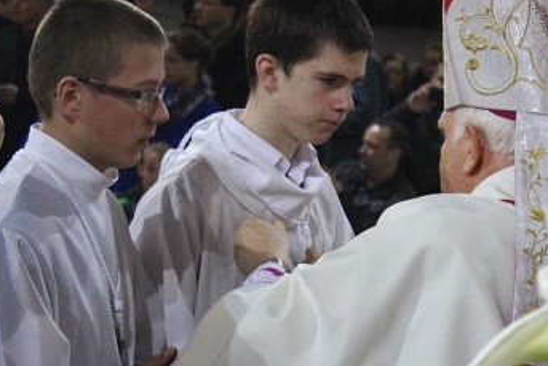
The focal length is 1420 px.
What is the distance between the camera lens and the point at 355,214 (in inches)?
278

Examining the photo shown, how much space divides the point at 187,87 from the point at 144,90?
3.38 meters

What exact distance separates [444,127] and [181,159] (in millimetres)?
1054

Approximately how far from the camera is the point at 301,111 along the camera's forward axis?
136 inches

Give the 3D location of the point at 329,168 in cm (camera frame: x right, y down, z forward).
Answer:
(30, -8, 749)

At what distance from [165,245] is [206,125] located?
448 mm

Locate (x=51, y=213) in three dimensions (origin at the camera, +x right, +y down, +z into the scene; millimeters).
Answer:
(-439, 60, 2846)

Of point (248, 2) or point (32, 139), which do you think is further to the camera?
point (248, 2)

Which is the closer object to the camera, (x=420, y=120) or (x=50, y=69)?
(x=50, y=69)

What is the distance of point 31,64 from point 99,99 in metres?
0.21

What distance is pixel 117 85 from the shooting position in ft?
9.61

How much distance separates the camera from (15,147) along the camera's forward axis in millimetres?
7356

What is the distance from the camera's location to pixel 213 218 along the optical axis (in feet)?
11.3

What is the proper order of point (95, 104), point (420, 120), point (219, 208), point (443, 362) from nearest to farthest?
point (443, 362) → point (95, 104) → point (219, 208) → point (420, 120)

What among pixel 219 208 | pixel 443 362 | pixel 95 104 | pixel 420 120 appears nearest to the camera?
pixel 443 362

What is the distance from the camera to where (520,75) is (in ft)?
8.18

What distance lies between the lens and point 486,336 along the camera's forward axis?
2.27 m

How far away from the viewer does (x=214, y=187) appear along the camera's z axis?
3482mm

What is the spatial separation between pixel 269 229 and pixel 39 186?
2.29 ft

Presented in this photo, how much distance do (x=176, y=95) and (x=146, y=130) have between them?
3.33 meters

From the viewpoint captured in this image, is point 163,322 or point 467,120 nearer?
point 467,120

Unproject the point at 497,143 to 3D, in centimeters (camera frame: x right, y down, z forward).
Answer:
(40, -7, 255)

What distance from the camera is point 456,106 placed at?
8.51 ft
